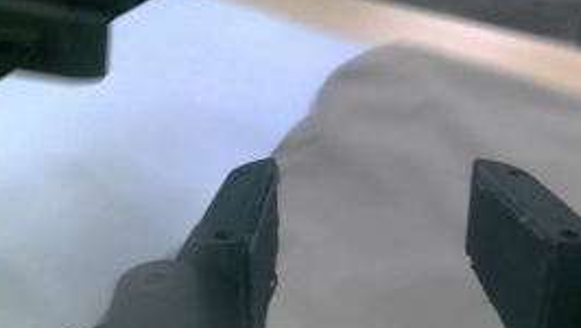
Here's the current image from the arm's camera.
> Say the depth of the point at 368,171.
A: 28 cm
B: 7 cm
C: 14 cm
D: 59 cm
A
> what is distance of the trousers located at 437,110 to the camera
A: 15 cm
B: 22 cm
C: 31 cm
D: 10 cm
C
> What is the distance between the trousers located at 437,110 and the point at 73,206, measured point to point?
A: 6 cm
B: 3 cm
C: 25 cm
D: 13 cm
C
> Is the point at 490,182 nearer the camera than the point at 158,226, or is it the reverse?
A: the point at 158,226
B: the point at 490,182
B
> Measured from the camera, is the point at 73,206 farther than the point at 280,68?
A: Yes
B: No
B
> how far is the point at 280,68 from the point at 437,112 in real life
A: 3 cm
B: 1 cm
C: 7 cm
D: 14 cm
D
